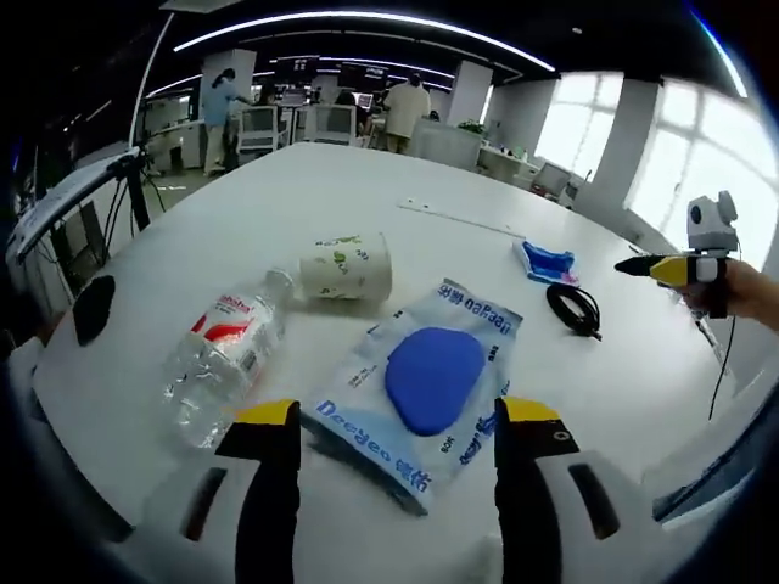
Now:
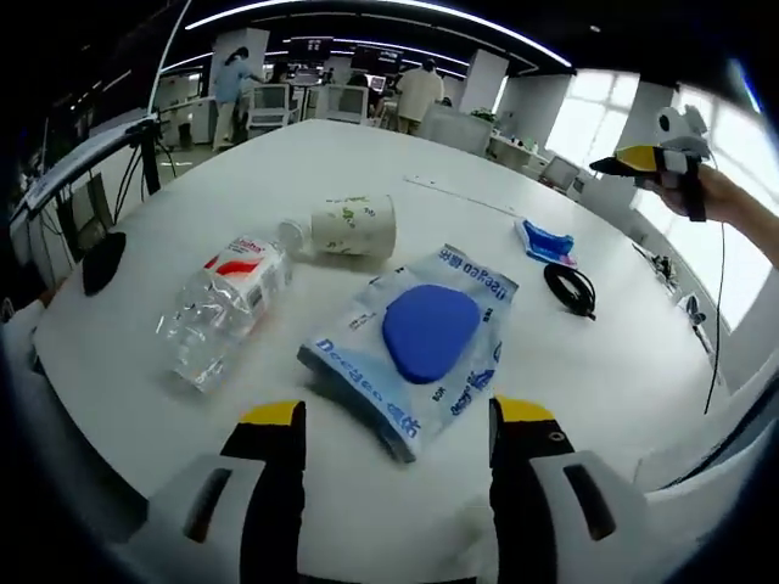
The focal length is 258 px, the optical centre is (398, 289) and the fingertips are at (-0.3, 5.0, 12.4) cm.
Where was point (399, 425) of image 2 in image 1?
[408, 481]
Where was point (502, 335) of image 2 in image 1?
[508, 373]
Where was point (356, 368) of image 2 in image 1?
[360, 428]
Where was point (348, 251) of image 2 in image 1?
[343, 296]
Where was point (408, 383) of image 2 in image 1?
[416, 437]
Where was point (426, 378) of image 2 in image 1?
[434, 430]
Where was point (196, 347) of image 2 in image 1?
[194, 413]
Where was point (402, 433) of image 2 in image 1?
[411, 489]
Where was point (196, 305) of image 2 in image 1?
[189, 376]
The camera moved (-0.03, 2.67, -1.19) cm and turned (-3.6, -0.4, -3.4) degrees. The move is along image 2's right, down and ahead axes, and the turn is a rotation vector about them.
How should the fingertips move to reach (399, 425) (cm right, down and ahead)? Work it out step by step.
Match in image 1: (408, 481)
Lens distortion: too large to triangulate
Estimated depth ≈ 14.8 cm
Right of the camera ≈ 0.0 cm
Down from the camera ≈ 8.7 cm
From the fingertips = (right, down, depth) - fingertips = (0.0, 8.7, 14.8) - (-0.3, 5.0, 12.4) = (0.3, 3.7, 2.4) cm
Between the fingers? no
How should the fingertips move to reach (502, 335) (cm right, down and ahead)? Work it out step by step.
Match in image 1: (508, 373)
Lens distortion: too large to triangulate
Estimated depth ≈ 22.5 cm
Right of the camera ≈ 9.7 cm
Down from the camera ≈ 4.3 cm
From the fingertips = (right, down, depth) - fingertips = (9.7, 4.3, 22.5) - (-0.3, 5.0, 12.4) = (10.0, -0.7, 10.1) cm
Between the fingers? no
